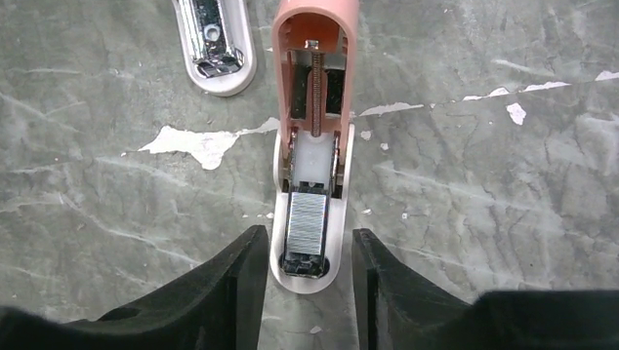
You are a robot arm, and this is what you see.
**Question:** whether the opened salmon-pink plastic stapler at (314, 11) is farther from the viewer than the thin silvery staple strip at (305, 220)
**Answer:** No.

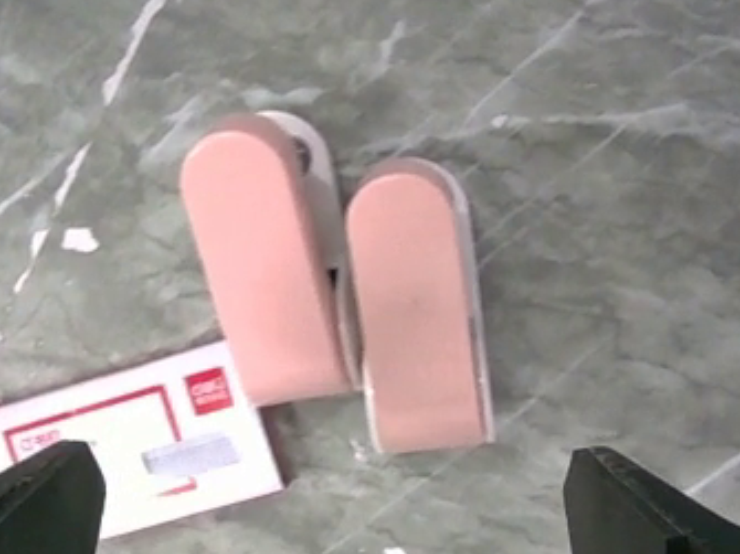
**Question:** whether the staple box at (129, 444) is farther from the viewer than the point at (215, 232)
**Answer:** Yes.

